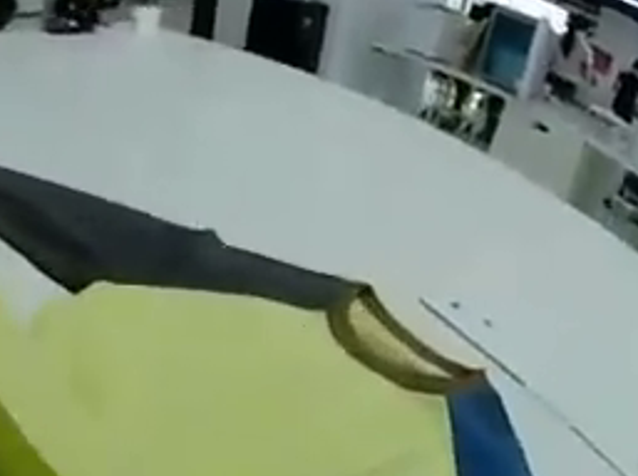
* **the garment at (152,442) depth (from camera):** 259 millimeters.
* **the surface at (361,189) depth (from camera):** 663 millimeters.
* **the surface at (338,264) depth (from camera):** 487 millimeters.
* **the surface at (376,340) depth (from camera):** 394 millimeters.
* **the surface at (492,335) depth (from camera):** 450 millimeters.
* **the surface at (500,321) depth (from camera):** 477 millimeters.
